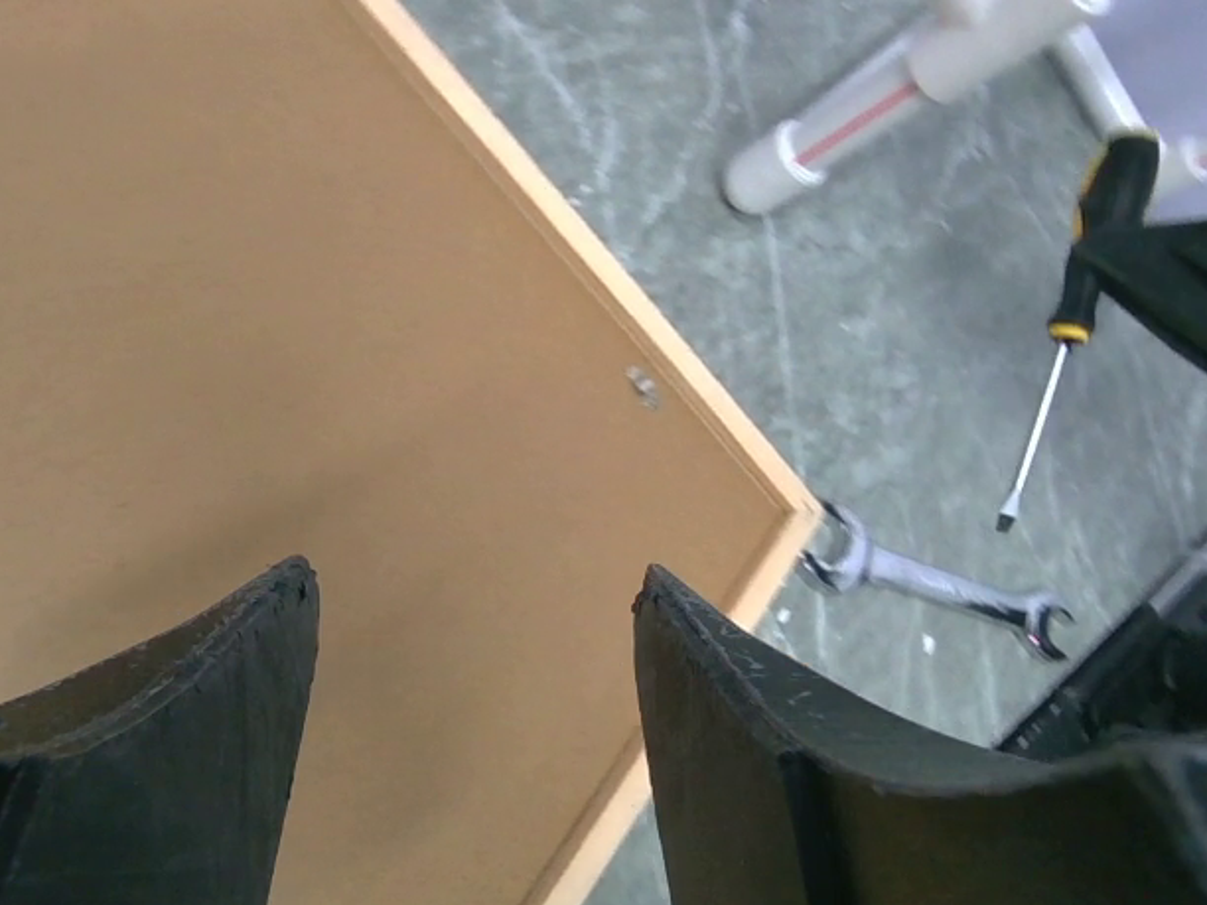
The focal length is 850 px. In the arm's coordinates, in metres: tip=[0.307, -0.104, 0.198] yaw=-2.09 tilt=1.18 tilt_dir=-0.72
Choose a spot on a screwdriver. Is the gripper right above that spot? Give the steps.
Screwdriver: pixel (1119, 182)
Where the gripper would land: (274, 634)
Offset right in the image ≈ 0.350 m
Offset up in the image ≈ 0.217 m
Image right, in the arm's axes = (cos(yaw), sin(yaw)) = (cos(-2.09), sin(-2.09)) = (-0.496, -0.868)
Image up, in the arm's axes = (-sin(yaw), cos(yaw)) = (0.868, -0.496)
Move = offset right × image right + offset up × image up = 0.350 × (-0.496, -0.868) + 0.217 × (0.868, -0.496) = (0.015, -0.411) m
Target = tip + move = (0.307, -0.104) + (0.015, -0.411) = (0.322, -0.515) m
Distance to move = √(0.015² + (-0.411)²) = 0.411 m
Lined up (within 0.02 m)? 0.411 ≥ 0.02, so no
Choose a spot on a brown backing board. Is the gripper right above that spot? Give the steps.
Brown backing board: pixel (154, 306)
Where the gripper would land: (274, 634)
Offset right in the image ≈ -0.054 m
Offset up in the image ≈ 0.112 m
Image right, in the arm's axes = (cos(yaw), sin(yaw)) = (cos(-2.09), sin(-2.09)) = (-0.496, -0.868)
Image up, in the arm's axes = (-sin(yaw), cos(yaw)) = (0.868, -0.496)
Move = offset right × image right + offset up × image up = -0.054 × (-0.496, -0.868) + 0.112 × (0.868, -0.496) = (0.124, -0.009) m
Target = tip + move = (0.307, -0.104) + (0.124, -0.009) = (0.431, -0.113) m
Distance to move = √(0.124² + (-0.009)²) = 0.124 m
Lined up (within 0.02 m)? 0.124 ≥ 0.02, so no
